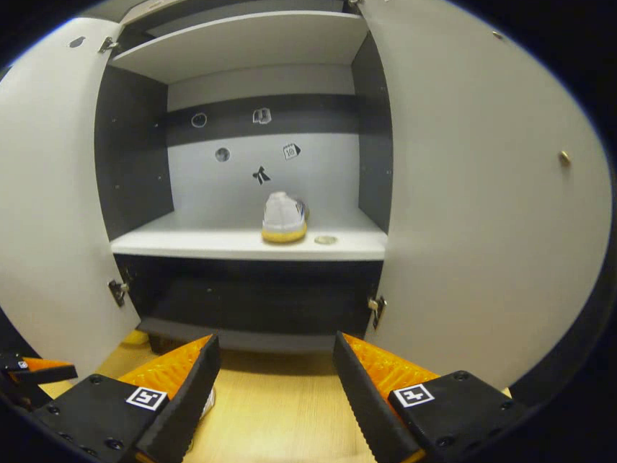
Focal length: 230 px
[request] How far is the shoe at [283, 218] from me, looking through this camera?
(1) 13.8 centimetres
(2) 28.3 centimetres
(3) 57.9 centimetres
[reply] 2
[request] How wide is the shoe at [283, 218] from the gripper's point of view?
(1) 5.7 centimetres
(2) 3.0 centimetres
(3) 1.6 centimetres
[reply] 1
